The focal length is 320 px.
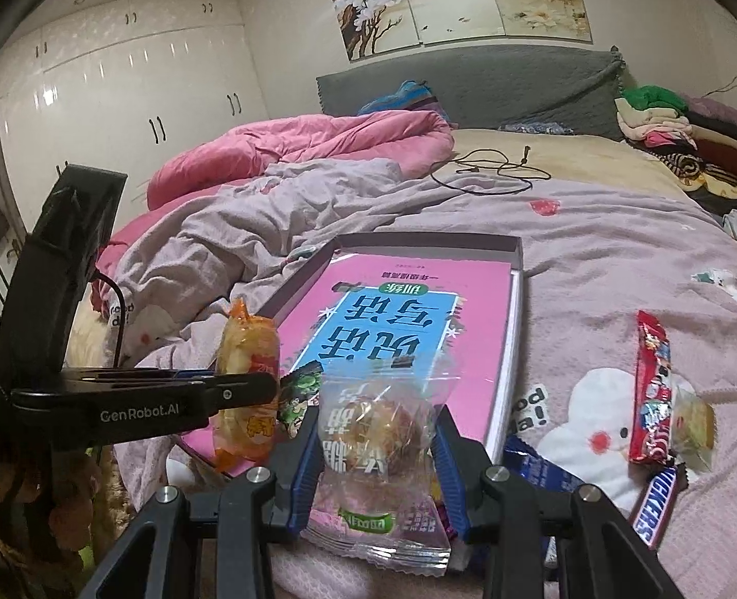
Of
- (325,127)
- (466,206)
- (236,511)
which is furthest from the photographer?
(325,127)

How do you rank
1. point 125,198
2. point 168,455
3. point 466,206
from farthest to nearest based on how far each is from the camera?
1. point 125,198
2. point 466,206
3. point 168,455

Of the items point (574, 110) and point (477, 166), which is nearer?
point (477, 166)

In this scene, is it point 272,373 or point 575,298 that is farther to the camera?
point 575,298

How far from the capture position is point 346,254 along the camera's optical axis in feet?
1.271

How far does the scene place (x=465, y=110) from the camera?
5.605 feet

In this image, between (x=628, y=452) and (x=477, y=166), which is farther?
(x=477, y=166)

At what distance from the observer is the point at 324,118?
0.987 metres

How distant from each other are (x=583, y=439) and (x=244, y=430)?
0.205m

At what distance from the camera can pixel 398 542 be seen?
0.270 ft

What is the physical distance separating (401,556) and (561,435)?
0.430 ft

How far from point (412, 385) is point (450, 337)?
0.149m

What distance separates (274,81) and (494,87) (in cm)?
194.6

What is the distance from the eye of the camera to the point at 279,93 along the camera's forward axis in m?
2.387

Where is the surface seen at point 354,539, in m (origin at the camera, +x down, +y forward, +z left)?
(0.082, 0.086, 0.006)

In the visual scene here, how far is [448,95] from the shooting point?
1706 millimetres

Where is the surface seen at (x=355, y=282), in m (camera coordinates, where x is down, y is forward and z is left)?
(-0.019, 0.345, 0.015)

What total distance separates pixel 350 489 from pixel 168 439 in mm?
217

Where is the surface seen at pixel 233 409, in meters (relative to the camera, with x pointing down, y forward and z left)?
(0.061, 0.161, 0.078)

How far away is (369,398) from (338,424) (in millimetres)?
14

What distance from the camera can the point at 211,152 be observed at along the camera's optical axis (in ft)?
2.352

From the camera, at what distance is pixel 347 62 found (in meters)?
2.002

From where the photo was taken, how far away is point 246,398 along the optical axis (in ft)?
0.510
